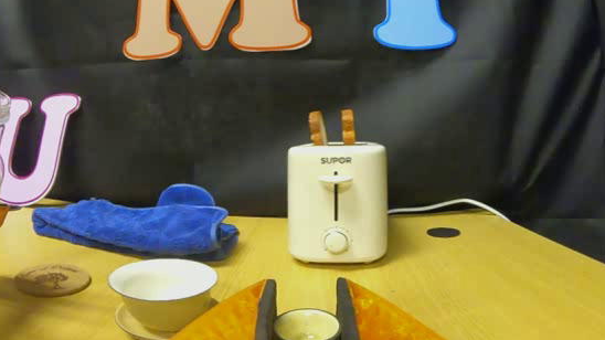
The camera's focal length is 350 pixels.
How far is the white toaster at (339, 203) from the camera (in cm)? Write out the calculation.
Actual size ~ 12.3 cm
Endpoints: (287, 203), (386, 203)
Size in the image = 386 - 287 = 99 px
Distance from the camera = focal length * actual size / size in the image = 350 * 12.3 / 99 = 43.5 cm
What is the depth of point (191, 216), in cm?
47.2
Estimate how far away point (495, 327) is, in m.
0.221
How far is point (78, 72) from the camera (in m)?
0.670
